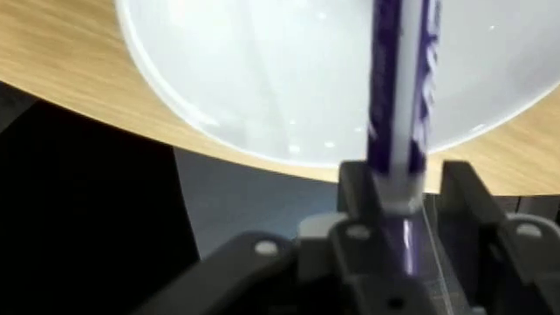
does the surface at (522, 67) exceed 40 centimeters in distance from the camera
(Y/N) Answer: N.
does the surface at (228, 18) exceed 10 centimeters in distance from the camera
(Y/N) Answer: Y.
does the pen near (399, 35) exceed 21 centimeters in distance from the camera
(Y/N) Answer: N.
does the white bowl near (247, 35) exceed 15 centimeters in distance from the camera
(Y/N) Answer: Y.
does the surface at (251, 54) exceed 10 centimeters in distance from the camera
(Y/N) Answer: Y.
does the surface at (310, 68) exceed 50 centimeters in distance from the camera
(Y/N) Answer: N.
